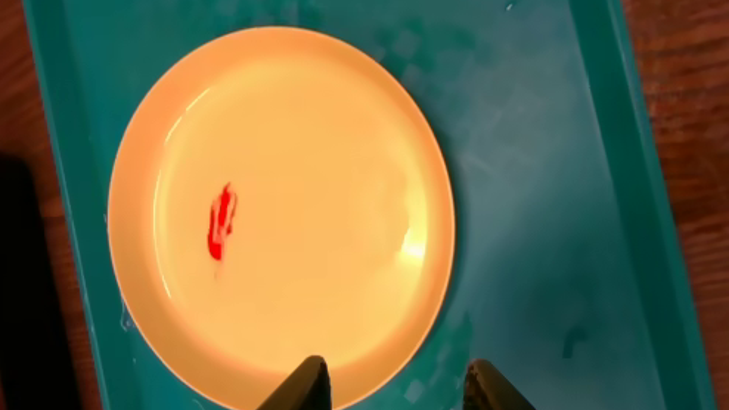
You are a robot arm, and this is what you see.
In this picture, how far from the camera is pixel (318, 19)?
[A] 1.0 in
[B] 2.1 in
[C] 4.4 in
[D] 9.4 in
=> D
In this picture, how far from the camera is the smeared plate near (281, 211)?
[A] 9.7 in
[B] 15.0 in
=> A
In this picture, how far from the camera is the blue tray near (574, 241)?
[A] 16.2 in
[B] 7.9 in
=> B
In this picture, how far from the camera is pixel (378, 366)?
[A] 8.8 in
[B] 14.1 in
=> A
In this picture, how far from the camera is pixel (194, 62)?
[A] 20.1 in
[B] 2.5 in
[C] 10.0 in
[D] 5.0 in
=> C
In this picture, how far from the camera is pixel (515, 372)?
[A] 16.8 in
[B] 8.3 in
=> B
